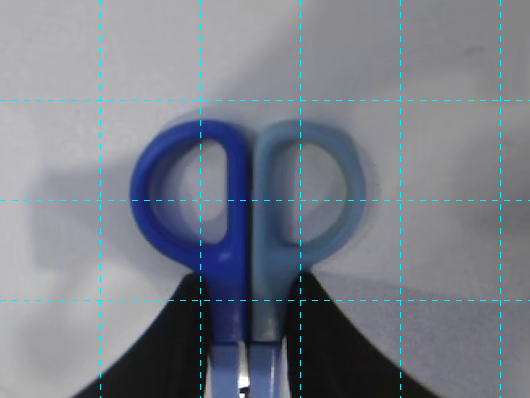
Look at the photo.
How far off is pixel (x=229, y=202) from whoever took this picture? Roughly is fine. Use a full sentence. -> Pixel (x=229, y=202) lies at roughly 0.11 m from the camera.
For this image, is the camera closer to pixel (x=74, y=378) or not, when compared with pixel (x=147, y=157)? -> No
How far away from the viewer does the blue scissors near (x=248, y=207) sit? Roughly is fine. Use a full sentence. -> The scene depth at the blue scissors near (x=248, y=207) is 0.11 m.
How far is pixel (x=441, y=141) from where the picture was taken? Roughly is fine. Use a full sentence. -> Pixel (x=441, y=141) appears at a camera distance of 0.11 m.
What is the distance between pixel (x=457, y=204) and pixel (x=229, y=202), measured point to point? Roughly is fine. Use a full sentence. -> In the real scene, pixel (x=457, y=204) and pixel (x=229, y=202) are separated by 0.05 m, point to point.
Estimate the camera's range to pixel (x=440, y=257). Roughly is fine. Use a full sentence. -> From the look of it, pixel (x=440, y=257) is 0.12 m from the camera.
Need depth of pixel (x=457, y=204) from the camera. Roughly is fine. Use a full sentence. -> The depth of pixel (x=457, y=204) is 0.11 m.
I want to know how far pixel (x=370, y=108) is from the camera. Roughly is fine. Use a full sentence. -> The depth of pixel (x=370, y=108) is 0.11 m.
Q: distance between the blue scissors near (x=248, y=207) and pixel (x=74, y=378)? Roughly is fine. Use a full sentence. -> The distance of the blue scissors near (x=248, y=207) from pixel (x=74, y=378) is about 0.07 m.
